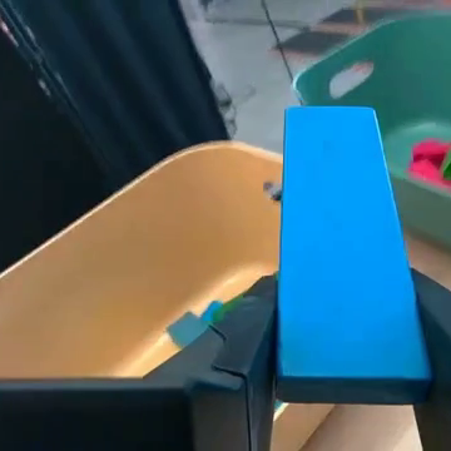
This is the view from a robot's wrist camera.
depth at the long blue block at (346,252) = 9.2 cm
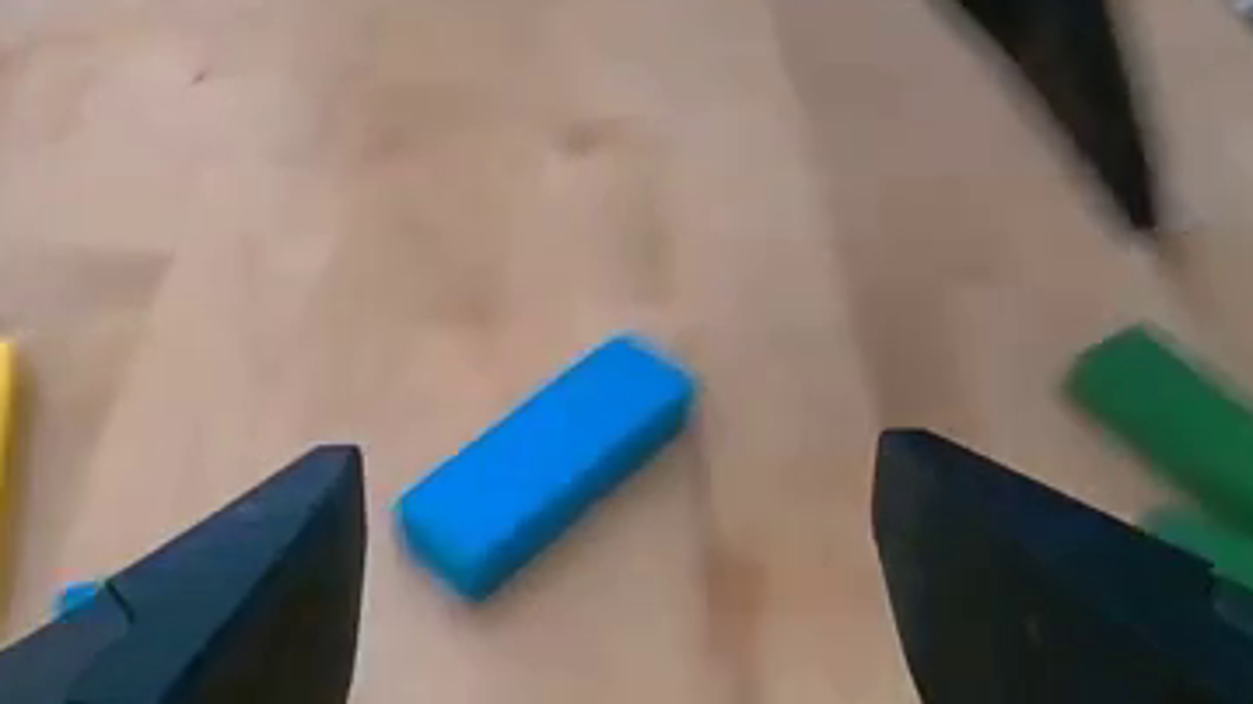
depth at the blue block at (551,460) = 25.0 cm
